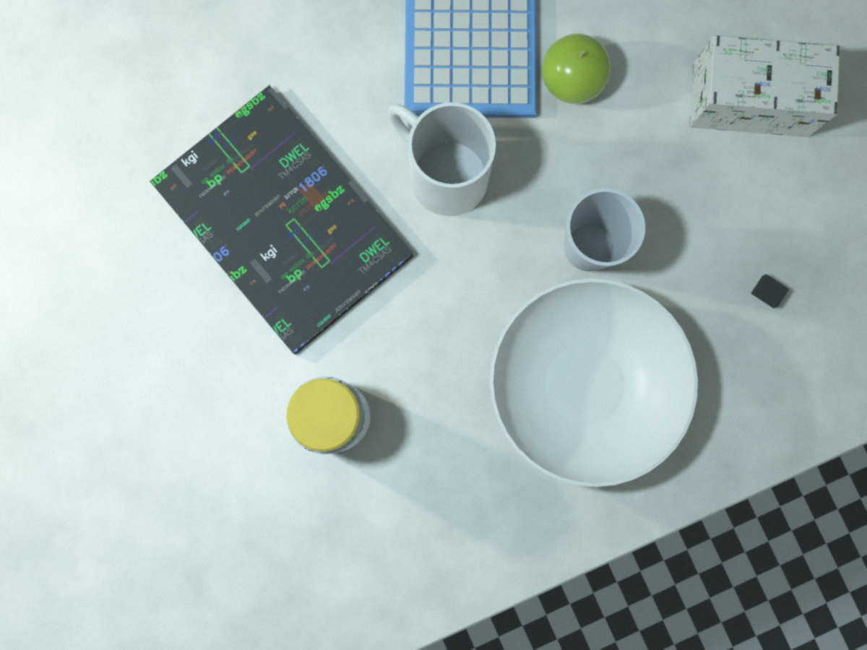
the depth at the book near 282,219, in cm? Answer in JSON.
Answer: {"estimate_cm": 92.4}
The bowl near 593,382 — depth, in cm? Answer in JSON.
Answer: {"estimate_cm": 92.0}
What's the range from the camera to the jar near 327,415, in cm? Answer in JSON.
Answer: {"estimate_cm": 80.5}
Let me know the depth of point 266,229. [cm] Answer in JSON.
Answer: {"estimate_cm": 92.3}
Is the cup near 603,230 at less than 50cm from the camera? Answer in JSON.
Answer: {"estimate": false}
